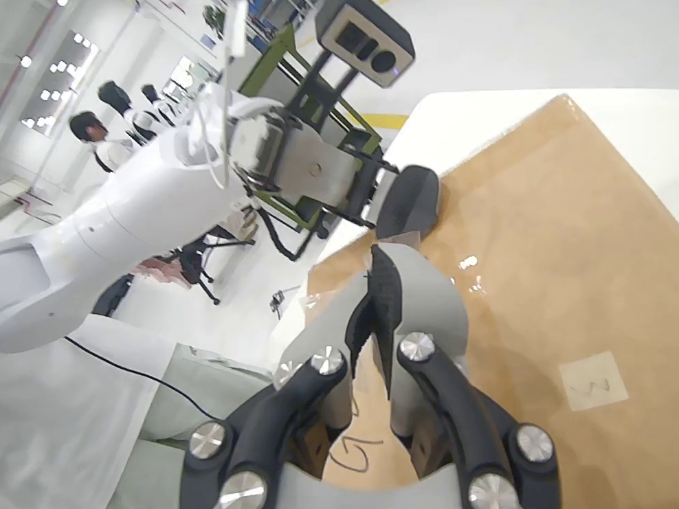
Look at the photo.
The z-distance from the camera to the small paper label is 0.12 m.
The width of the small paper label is 0.02 m.
